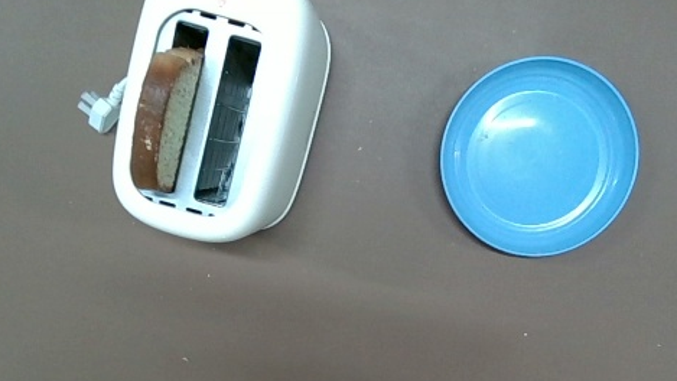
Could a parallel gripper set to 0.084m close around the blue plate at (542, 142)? No
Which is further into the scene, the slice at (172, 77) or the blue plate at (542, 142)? blue plate
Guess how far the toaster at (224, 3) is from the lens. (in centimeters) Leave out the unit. 41.2
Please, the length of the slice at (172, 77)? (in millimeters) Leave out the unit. 102
